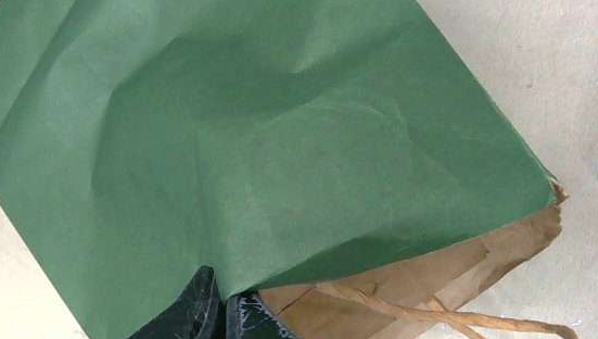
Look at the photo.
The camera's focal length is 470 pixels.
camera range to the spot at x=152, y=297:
187 mm
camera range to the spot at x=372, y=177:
145 mm
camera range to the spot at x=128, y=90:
200 mm
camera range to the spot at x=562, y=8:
274 mm
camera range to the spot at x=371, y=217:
140 mm
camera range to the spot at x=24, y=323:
388 mm
